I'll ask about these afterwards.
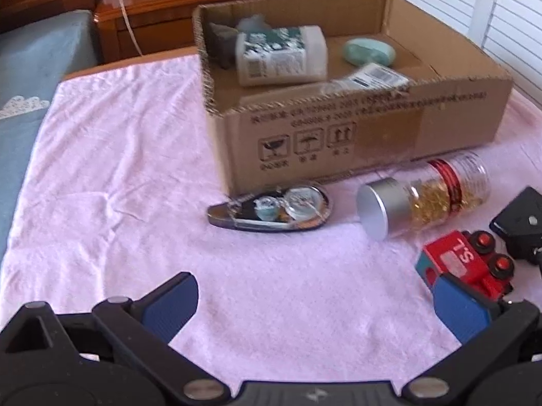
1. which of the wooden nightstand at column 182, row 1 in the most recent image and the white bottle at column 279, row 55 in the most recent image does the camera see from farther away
the wooden nightstand
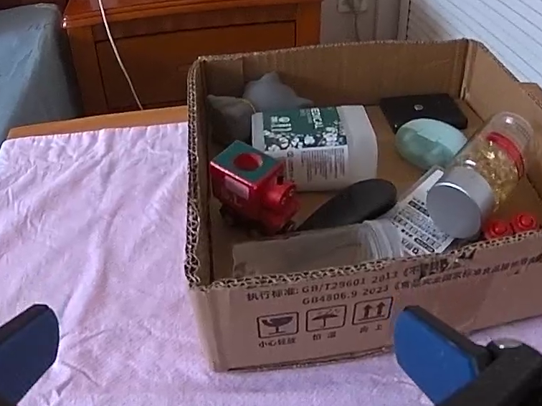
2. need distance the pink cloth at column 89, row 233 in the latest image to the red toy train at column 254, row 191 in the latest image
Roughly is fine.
14 centimetres
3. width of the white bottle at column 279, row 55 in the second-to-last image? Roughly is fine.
8 centimetres
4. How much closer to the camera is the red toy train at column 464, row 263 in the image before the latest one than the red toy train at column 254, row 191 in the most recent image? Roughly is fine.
9 centimetres
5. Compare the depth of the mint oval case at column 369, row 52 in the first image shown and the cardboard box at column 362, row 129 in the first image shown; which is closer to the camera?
the cardboard box
